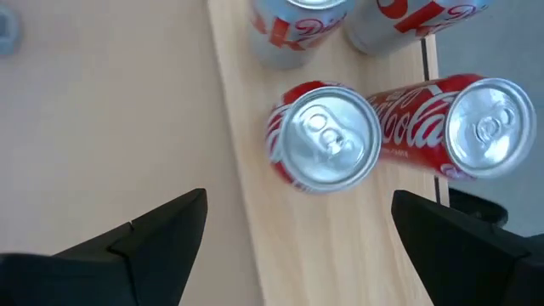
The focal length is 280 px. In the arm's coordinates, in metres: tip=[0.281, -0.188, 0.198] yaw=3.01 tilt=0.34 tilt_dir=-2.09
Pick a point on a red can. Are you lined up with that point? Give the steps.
Red can: pixel (457, 119)
Going straight down, the gripper lands at: (285, 184)
Error right in the picture ~ 0.094 m
Error up in the picture ~ 0.037 m
Picture right, in the arm's axes = (cos(yaw), sin(yaw)) = (cos(3.01), sin(3.01)) = (-0.991, 0.131)
Picture up, in the arm's axes = (-sin(yaw), cos(yaw)) = (-0.131, -0.991)
Move = error right * picture right + error up * picture up = 0.094 * (-0.991, 0.131) + 0.037 * (-0.131, -0.991) = (-0.098, -0.024) m
Target = tip + move = (0.281, -0.188) + (-0.098, -0.024) = (0.183, -0.212) m
Length of the move = sqrt((-0.098)**2 + (-0.024)**2) = 0.101 m
Lined up (within 0.02 m)? 0.101 >= 0.02, so no
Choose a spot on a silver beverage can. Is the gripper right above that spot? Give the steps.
Silver beverage can: pixel (293, 24)
Going straight down, the gripper lands at: (285, 184)
Error right in the picture ~ 0.004 m
Error up in the picture ~ 0.087 m
Picture right, in the arm's axes = (cos(yaw), sin(yaw)) = (cos(3.01), sin(3.01)) = (-0.991, 0.131)
Picture up, in the arm's axes = (-sin(yaw), cos(yaw)) = (-0.131, -0.991)
Move = error right * picture right + error up * picture up = 0.004 * (-0.991, 0.131) + 0.087 * (-0.131, -0.991) = (-0.015, -0.086) m
Target = tip + move = (0.281, -0.188) + (-0.015, -0.086) = (0.266, -0.274) m
Length of the move = sqrt((-0.015)**2 + (-0.086)**2) = 0.087 m
Lined up (within 0.02 m)? 0.087 >= 0.02, so no
